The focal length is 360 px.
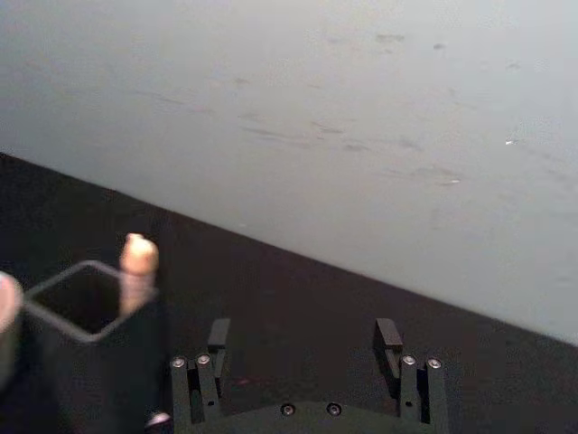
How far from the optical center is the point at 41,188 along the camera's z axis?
592 mm

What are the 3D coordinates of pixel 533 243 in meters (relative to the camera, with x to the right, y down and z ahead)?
(0.267, 0.029, 0.382)

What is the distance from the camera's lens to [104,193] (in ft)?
1.975

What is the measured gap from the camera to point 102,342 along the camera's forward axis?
0.632 feet

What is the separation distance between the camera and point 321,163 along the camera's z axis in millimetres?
446

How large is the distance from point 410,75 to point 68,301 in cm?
36.5

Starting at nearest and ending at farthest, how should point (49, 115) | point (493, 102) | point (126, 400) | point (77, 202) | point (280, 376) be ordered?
point (126, 400) < point (280, 376) < point (493, 102) < point (77, 202) < point (49, 115)

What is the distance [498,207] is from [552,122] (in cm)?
9.5

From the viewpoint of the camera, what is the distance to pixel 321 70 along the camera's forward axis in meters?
0.401

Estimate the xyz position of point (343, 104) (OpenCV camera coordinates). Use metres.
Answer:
(0.064, -0.129, 0.407)

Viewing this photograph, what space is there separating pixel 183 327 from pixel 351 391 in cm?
17.5

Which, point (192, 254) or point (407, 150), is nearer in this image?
point (407, 150)

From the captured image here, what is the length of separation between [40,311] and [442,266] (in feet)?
1.329

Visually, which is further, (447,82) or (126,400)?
(447,82)

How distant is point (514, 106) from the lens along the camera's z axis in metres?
0.341

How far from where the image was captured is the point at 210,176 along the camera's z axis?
52.6 centimetres

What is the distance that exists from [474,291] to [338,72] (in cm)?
30.7

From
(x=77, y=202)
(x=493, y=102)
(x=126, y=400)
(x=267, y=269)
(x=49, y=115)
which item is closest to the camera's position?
(x=126, y=400)

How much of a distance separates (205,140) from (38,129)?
0.373 m

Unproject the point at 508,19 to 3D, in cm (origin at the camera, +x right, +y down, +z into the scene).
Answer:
(19.9, -17.8, 31.7)

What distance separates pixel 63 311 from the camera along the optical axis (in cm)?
23.2

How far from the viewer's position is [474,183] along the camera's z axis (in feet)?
1.256

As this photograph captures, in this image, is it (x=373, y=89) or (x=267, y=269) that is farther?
(x=267, y=269)
